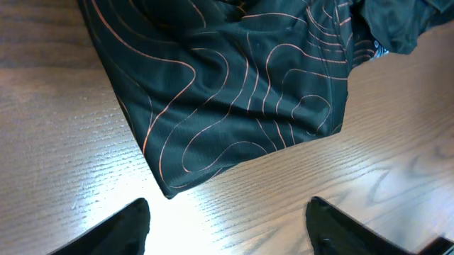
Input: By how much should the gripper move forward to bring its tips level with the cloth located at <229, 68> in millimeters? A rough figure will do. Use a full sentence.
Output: For the fingertips to be even with the cloth located at <229, 68>, the arm must advance 110 millimetres.
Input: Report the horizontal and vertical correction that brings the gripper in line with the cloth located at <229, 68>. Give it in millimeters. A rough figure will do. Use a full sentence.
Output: To face the cloth located at <229, 68> head-on, the hand should translate 1 millimetre right and 35 millimetres up.
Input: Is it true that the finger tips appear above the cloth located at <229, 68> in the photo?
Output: No.
